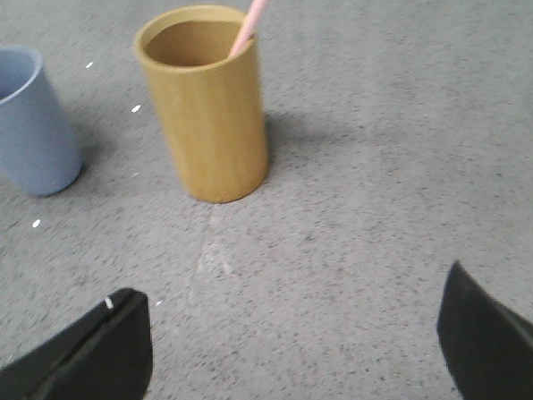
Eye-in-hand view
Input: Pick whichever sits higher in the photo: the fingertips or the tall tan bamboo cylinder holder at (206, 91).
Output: The tall tan bamboo cylinder holder at (206, 91).
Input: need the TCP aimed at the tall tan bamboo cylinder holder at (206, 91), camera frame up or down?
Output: Up.
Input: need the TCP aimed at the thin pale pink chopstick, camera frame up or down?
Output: Up.
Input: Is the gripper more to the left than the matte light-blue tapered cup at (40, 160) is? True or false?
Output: False.
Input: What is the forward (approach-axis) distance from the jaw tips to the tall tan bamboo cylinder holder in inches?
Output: 7.6 in.
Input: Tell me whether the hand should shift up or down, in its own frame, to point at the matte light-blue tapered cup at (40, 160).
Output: Down.
